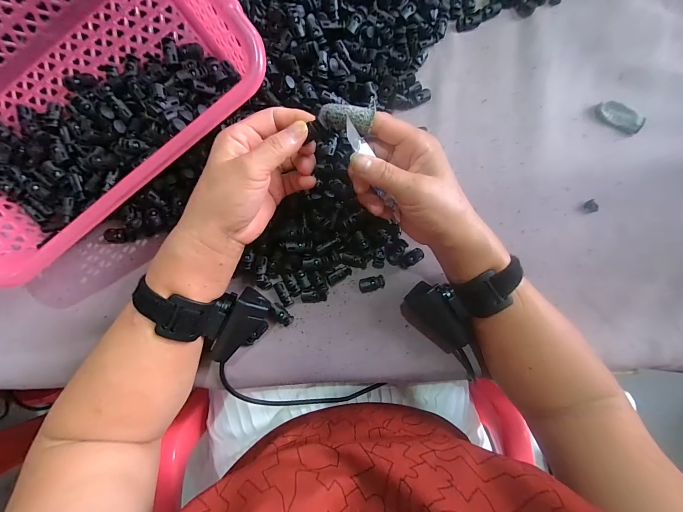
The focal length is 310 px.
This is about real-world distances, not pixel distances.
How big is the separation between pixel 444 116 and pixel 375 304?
0.240 meters

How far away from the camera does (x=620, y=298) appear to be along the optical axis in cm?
36.2

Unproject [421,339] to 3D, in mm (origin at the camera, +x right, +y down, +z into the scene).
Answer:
(87, 92, 342)

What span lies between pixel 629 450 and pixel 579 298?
18.0 centimetres

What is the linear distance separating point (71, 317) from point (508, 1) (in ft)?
2.008

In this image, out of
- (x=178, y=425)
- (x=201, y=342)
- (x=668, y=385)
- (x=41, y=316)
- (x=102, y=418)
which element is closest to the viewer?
(x=102, y=418)

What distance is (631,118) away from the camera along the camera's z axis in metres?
0.386

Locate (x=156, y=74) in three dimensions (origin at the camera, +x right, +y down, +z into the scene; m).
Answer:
(-0.167, -0.164, 0.282)

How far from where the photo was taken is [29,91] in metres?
0.312

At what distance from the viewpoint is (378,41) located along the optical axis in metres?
0.341

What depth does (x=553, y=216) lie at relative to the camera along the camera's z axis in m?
0.371

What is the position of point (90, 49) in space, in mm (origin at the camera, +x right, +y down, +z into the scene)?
(-248, -204, 308)

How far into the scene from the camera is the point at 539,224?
368mm

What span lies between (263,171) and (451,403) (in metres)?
0.370

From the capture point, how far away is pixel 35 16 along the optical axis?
0.942 feet

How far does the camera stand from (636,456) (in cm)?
22.3

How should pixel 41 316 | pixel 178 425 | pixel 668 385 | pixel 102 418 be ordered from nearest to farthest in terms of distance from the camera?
pixel 102 418, pixel 41 316, pixel 178 425, pixel 668 385

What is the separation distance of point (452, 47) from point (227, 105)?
29.8 cm

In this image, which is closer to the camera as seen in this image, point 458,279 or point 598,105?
point 458,279

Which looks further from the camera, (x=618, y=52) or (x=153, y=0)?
(x=618, y=52)

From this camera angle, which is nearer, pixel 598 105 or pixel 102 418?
pixel 102 418

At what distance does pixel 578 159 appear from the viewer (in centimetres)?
37.8

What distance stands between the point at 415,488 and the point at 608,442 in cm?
15.7
